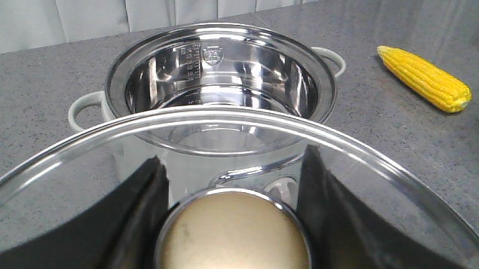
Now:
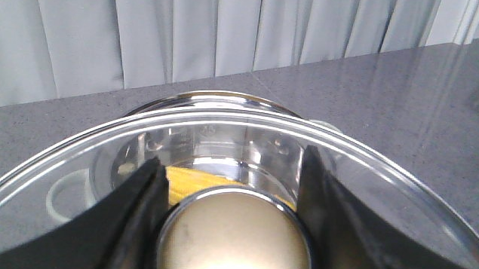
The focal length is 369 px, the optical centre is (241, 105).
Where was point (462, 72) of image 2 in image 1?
[467, 5]
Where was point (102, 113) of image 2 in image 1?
[111, 55]
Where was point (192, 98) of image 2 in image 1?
[197, 30]
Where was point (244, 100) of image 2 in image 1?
[247, 31]
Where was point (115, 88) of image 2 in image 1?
[121, 31]
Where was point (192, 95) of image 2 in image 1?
[197, 28]
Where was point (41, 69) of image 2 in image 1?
[48, 13]
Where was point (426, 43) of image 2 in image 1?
out of view
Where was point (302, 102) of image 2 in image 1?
[305, 39]
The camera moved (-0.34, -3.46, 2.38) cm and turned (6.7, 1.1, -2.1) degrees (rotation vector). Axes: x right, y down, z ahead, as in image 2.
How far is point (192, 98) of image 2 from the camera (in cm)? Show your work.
In image 1: (197, 30)
Lens distortion: small
With the camera's turn undone = (197, 30) rotated by (-6.7, -1.1, 2.1) degrees = (193, 72)
Parallax in y = 72 - 98 = -26 px
Pixels from centre = 72 - 105 = -33 px
Depth = (focal length * move down - pixels from centre * move ahead) / parallax = (369 * (-3.46) - (-33) * 2.38) / (-26) = (-1276.74 - (-78.54)) / (-26) = -1198.2 / (-26) = 46.1 cm
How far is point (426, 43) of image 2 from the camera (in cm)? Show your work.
In image 1: out of view, so can't triangulate
Depth: about 107.0 cm
